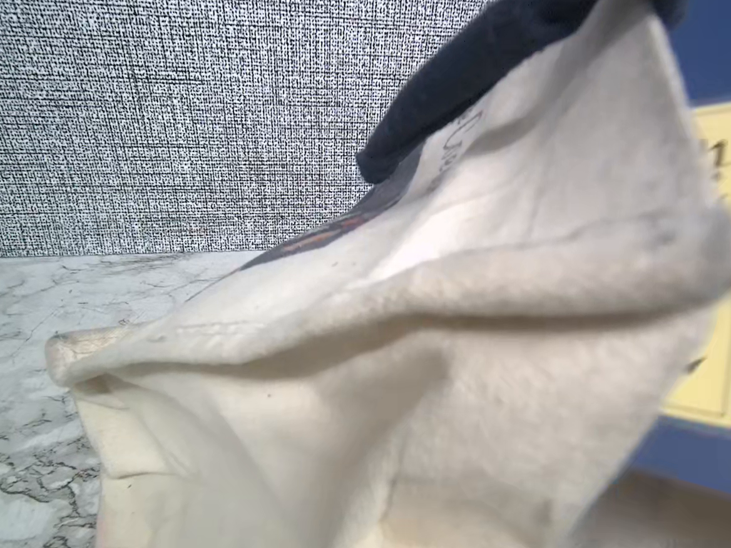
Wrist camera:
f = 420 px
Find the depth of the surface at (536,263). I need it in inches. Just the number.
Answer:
2.5
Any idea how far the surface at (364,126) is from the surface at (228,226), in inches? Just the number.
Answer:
8.4
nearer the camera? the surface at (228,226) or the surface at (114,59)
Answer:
surface at (114,59)
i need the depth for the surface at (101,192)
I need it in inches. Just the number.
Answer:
20.2
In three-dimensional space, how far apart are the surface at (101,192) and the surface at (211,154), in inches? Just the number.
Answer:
5.6
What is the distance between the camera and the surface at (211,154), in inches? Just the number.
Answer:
20.6
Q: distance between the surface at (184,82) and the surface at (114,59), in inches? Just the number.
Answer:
2.8
